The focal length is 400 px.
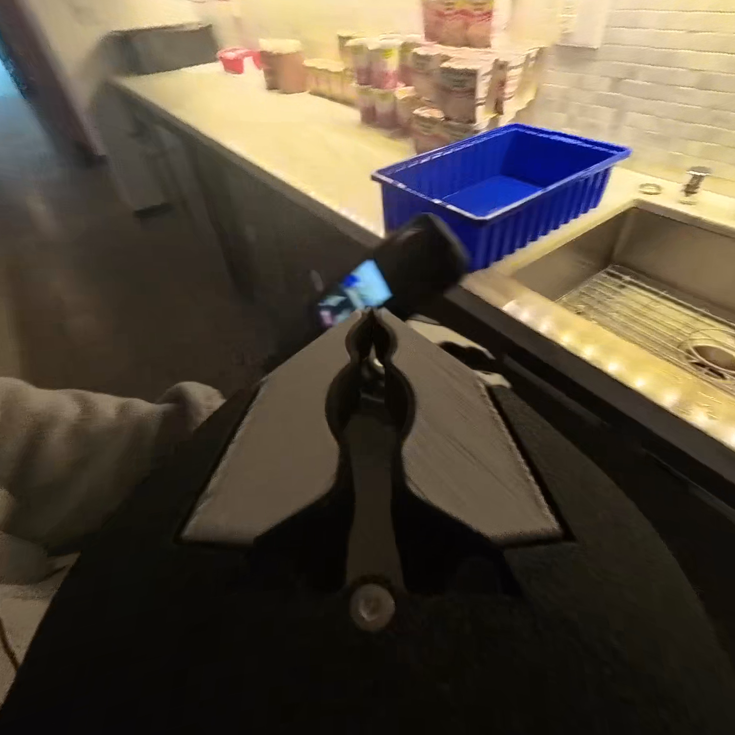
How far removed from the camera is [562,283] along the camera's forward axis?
0.816m

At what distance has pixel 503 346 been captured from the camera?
0.604 metres

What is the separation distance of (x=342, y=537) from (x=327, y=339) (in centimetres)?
5.4

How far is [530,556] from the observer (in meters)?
0.063

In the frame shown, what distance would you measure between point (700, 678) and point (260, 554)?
60 mm

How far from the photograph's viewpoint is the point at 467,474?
0.075m

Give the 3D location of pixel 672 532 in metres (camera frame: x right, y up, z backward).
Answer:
(0.392, -0.210, -0.514)

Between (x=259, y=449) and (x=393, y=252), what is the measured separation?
0.154 meters

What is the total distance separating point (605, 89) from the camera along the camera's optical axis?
2.770 feet

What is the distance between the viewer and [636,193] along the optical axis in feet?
2.640

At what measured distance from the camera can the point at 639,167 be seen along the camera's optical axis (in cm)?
87.0

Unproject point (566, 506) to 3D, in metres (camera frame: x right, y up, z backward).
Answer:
(0.034, -0.024, -0.069)

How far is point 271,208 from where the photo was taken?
1192 mm

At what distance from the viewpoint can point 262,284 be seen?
5.982 ft

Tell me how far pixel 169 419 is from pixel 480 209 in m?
0.715

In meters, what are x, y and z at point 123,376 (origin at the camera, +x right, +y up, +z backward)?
(-1.061, -0.033, -1.775)

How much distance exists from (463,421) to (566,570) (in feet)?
0.109
